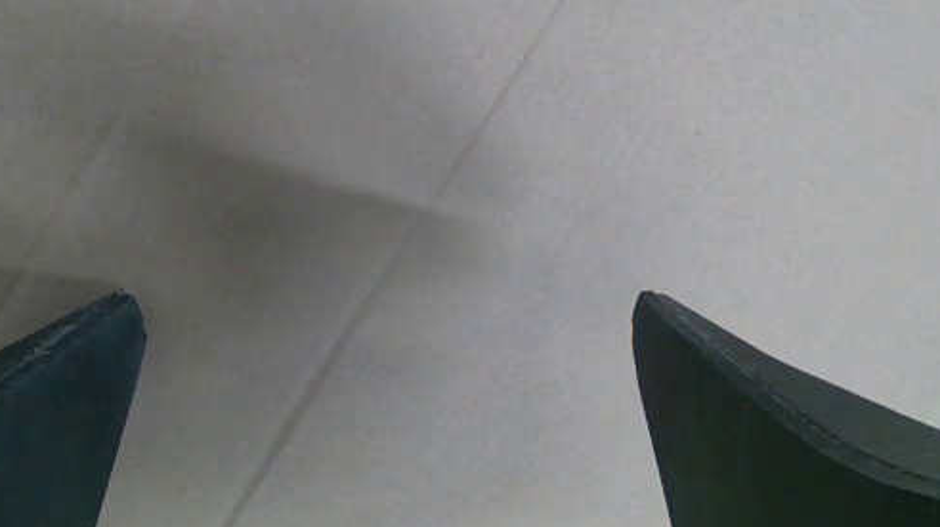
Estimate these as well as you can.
finger-to-cardboard seen at (390,44) gap = 5 centimetres
